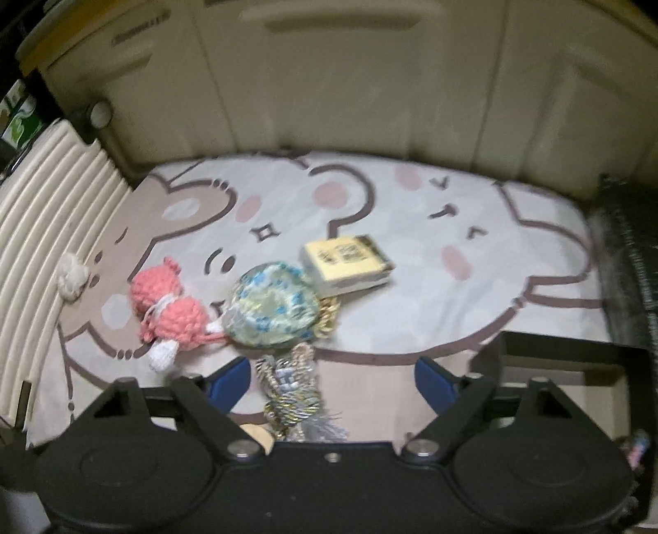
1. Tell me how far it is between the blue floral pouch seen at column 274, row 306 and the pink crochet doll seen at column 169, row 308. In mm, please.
About 97 mm.
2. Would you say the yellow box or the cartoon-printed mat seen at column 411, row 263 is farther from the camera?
The cartoon-printed mat.
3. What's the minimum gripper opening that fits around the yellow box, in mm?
About 77 mm.
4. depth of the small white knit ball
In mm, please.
About 314 mm.
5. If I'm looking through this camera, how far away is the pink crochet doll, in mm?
About 244 mm.
